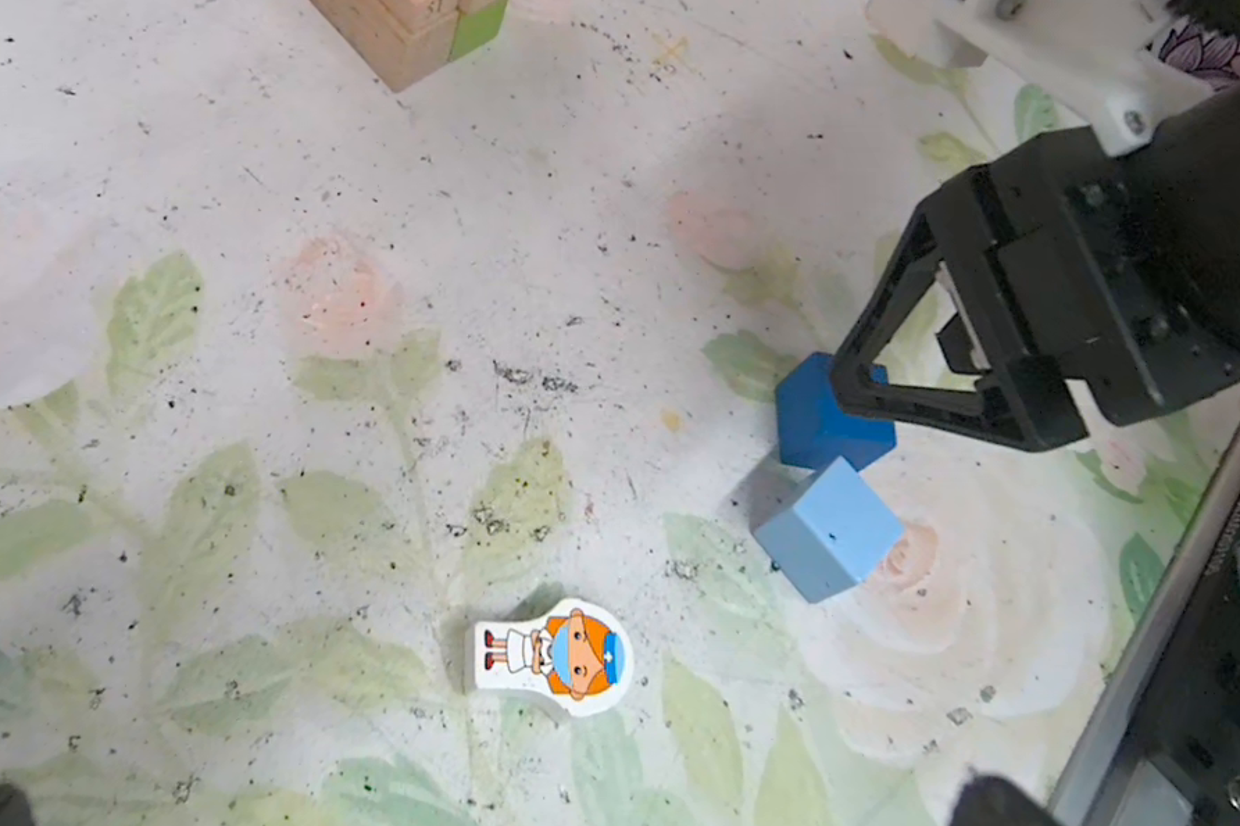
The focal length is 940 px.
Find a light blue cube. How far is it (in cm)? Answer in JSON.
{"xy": [832, 532], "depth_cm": 30.5}
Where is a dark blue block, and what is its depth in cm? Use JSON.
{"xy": [824, 433], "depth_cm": 32.6}
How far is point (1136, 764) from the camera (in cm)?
32.7
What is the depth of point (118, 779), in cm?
25.4
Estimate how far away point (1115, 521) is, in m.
0.37
